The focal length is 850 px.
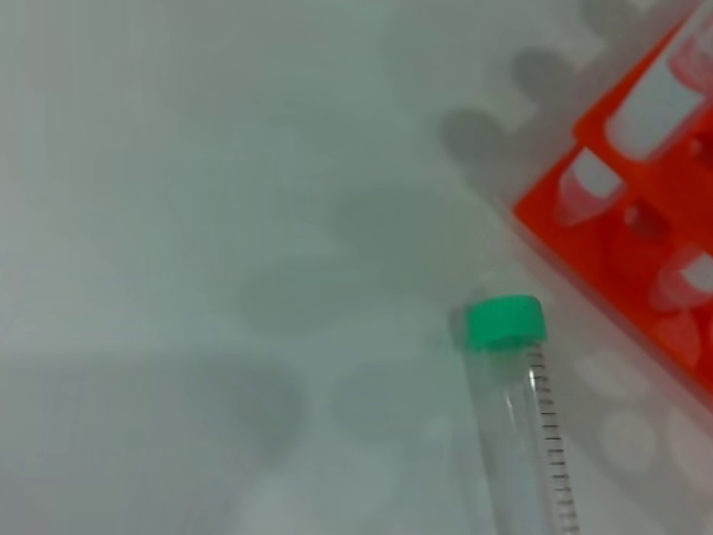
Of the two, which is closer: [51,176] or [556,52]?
[51,176]

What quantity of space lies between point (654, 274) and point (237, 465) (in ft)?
0.42

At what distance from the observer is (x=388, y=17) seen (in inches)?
10.90

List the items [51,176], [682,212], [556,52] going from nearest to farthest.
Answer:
[682,212] < [51,176] < [556,52]

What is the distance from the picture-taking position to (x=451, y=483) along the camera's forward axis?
0.23 m

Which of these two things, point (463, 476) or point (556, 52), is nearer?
point (463, 476)

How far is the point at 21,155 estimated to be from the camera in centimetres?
23.7

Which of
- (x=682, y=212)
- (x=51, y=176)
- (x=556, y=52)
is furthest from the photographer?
(x=556, y=52)

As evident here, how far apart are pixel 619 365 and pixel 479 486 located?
5.6 cm

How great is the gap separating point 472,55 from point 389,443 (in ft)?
0.42

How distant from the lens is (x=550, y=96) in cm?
27.6

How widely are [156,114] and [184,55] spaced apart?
22 millimetres

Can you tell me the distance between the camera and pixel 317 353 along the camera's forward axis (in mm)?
232

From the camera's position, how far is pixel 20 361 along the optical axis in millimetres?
218

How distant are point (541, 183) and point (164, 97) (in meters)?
0.11

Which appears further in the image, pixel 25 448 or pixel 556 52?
pixel 556 52

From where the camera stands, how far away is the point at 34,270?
0.23 metres

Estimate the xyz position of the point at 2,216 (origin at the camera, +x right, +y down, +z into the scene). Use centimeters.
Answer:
(-9.4, -1.3, 23.0)

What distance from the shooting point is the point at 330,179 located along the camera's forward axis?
9.89 inches

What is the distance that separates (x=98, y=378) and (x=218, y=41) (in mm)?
108

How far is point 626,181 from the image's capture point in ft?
0.67

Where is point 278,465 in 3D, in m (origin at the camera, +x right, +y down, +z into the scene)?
(-0.020, 0.050, 0.220)

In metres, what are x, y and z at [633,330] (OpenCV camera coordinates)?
(0.081, 0.019, 0.251)
